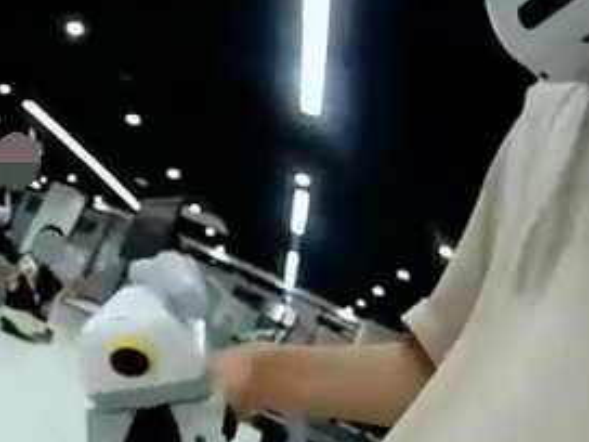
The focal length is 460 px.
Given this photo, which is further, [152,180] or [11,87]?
[152,180]

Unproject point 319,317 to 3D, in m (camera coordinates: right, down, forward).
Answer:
(0.334, 1.204, 5.813)

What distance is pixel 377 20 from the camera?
8.448 feet

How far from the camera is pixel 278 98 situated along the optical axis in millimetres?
3737

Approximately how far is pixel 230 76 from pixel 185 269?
363.0 centimetres

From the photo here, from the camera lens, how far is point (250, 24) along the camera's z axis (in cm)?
305.6

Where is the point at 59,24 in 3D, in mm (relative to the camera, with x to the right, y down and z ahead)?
(-1842, -1833, 3404)

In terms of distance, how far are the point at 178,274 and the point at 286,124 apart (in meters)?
3.870

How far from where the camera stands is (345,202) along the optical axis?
4.821m

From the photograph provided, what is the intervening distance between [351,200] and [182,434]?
4592 millimetres

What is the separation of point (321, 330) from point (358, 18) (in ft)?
13.314

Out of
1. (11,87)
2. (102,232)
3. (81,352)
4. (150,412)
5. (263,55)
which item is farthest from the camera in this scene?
(102,232)

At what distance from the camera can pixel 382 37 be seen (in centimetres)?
270.5

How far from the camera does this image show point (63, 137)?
5076mm

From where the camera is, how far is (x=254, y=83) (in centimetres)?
364.6

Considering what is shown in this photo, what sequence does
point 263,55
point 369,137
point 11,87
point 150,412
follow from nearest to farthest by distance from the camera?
point 150,412 < point 263,55 < point 369,137 < point 11,87

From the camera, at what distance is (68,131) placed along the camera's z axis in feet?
16.748

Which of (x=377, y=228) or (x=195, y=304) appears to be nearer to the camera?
(x=195, y=304)

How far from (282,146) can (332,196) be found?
0.801 m

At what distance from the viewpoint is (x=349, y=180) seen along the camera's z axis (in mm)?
4458

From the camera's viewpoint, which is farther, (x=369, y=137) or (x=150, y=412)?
(x=369, y=137)

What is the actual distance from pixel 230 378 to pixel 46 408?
75.5 cm

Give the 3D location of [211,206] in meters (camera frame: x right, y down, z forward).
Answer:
(-1.067, -0.184, 5.898)
